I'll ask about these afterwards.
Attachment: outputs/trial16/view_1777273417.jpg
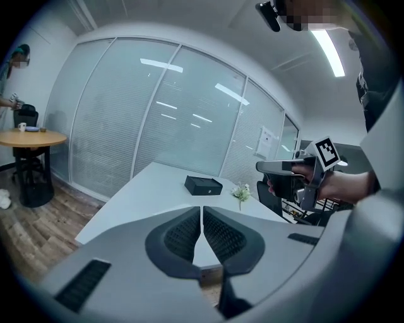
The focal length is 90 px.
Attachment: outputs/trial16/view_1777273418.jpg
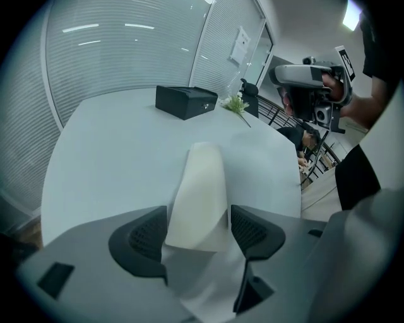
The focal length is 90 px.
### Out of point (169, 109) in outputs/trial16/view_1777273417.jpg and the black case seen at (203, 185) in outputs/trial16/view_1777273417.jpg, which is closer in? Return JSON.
{"result": "black case seen at (203, 185) in outputs/trial16/view_1777273417.jpg"}

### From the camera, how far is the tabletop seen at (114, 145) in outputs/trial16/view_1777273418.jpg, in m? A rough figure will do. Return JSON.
{"result_m": 0.16}

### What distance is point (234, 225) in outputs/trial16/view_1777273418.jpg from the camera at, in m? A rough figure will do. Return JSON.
{"result_m": 0.08}

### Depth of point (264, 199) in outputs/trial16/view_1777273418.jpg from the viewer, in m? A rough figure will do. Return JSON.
{"result_m": 0.16}

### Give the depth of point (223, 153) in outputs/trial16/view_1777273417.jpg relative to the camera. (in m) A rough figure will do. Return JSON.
{"result_m": 1.34}

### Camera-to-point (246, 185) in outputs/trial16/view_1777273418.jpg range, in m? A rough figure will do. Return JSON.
{"result_m": 0.18}

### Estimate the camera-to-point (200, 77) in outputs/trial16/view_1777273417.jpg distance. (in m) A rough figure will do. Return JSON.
{"result_m": 1.06}

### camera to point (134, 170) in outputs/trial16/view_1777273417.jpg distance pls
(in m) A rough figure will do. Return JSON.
{"result_m": 1.02}

